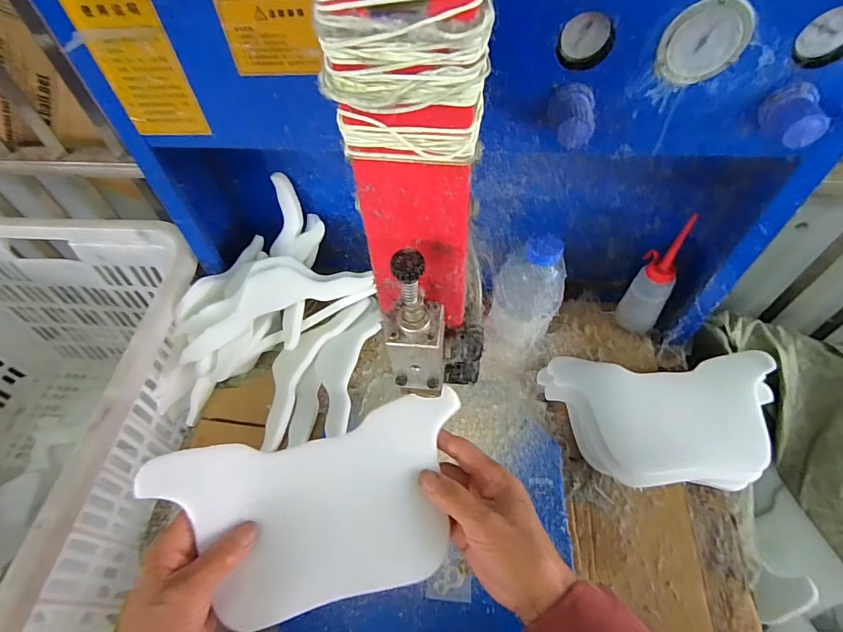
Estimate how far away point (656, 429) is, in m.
0.520
